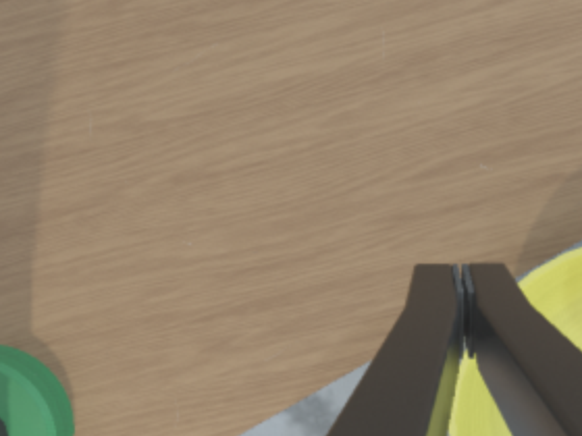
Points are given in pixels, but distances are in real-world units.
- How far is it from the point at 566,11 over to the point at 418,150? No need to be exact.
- 4 in.
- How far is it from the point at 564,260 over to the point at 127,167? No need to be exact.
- 9 in.
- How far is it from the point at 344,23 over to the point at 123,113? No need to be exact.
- 5 in.
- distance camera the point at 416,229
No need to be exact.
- 16 in.
